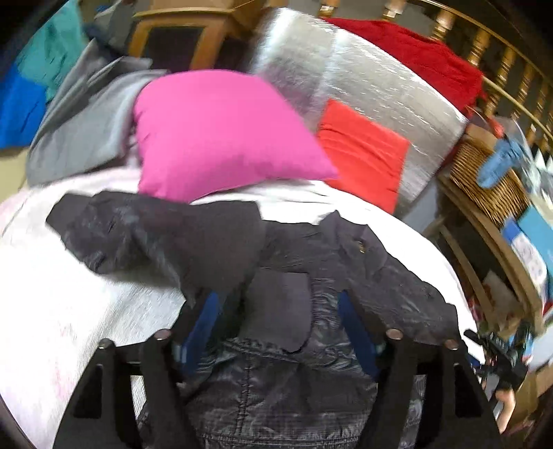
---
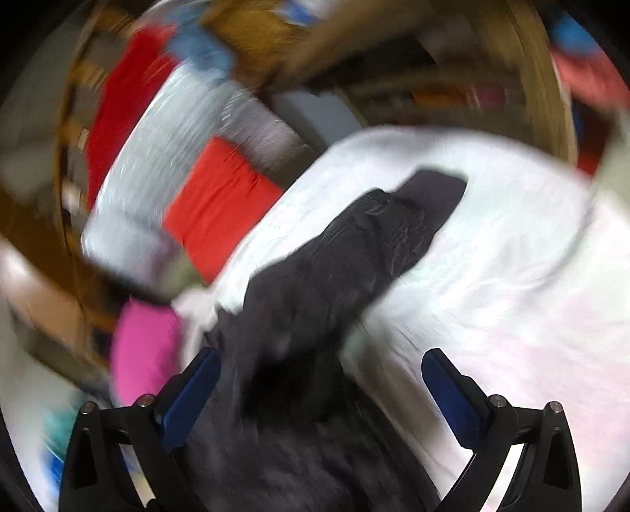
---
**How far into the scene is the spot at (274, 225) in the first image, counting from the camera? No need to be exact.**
334 millimeters.

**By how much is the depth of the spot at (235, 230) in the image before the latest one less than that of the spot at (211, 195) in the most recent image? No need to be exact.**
458 millimeters.

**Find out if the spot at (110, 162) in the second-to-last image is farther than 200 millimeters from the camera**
Yes.

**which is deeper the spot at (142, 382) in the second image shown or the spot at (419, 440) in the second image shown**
The spot at (142, 382) in the second image shown.

